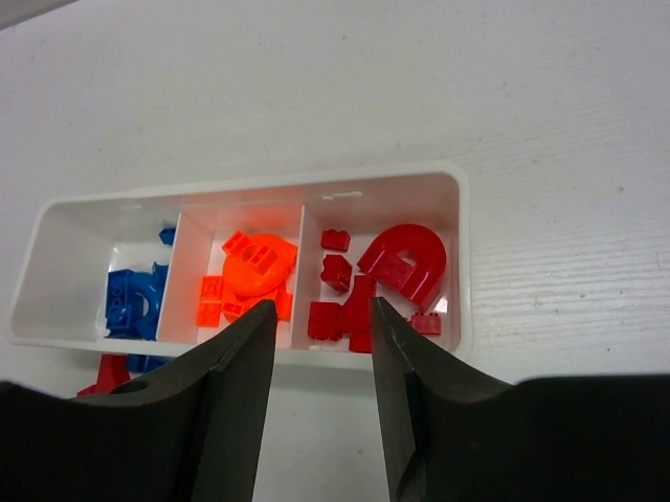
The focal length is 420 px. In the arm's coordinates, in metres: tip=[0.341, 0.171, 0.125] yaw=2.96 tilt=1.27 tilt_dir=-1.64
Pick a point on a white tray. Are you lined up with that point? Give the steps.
White tray: at (461, 261)
Spot straight below the gripper: (387, 348)
Offset right in the picture ≈ 0.048 m
Offset up in the picture ≈ 0.026 m
Picture right, in the arm's axes = (cos(yaw), sin(yaw)) = (cos(2.96), sin(2.96)) = (-0.984, 0.181)
Picture up, in the arm's axes = (-sin(yaw), cos(yaw)) = (-0.181, -0.984)
Move = offset right × picture right + offset up × picture up = 0.048 × (-0.984, 0.181) + 0.026 × (-0.181, -0.984) = (-0.052, -0.017) m
Target = tip + move = (0.341, 0.171) + (-0.052, -0.017) = (0.289, 0.154) m
Length of the move = √((-0.052)² + (-0.017)²) = 0.055 m
Lined up (within 0.02 m)? 0.055 ≥ 0.02, so no
